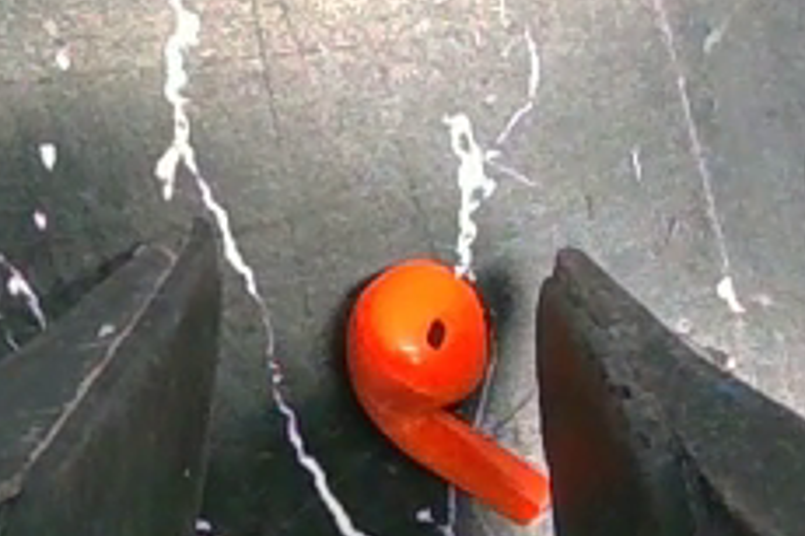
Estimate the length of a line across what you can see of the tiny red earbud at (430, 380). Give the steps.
Actual span ≈ 2.7 cm
Endpoints: (390, 272), (474, 495)
Apparent span = √((474 - 390)² + (495 - 272)²) = 238 px
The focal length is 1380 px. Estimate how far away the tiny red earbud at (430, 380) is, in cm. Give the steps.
Depth = focal length · actual span / apparent span = 1380 · 2.7 / 238 = 15.7 cm
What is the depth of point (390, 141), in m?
0.157
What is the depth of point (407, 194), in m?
0.157
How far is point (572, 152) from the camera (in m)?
0.161
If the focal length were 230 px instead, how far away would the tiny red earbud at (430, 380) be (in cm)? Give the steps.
Depth = focal length · actual span / apparent span = 230 · 2.7 / 238 = 2.6 cm
